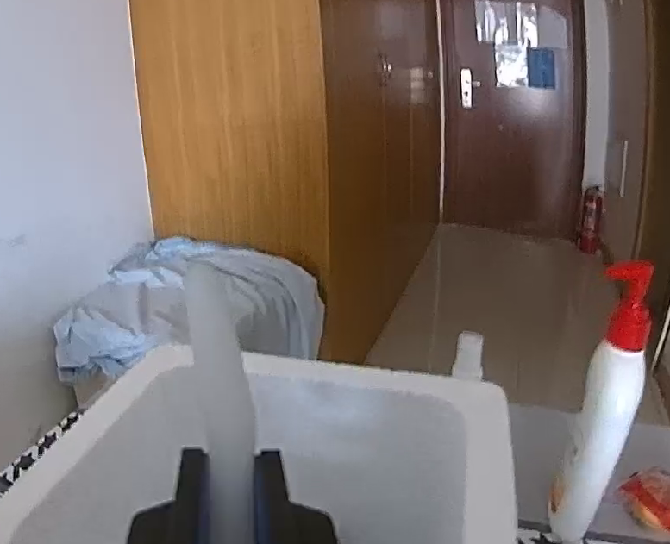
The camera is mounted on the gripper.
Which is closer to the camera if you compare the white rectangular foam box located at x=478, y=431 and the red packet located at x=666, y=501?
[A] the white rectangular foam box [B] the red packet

A

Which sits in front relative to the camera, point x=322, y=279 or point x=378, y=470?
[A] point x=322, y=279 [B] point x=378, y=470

B

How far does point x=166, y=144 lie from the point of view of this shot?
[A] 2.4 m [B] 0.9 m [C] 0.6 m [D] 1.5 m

D

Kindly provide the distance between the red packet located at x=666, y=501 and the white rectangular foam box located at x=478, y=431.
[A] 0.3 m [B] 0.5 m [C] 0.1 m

A

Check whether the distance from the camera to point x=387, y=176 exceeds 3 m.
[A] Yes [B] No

B

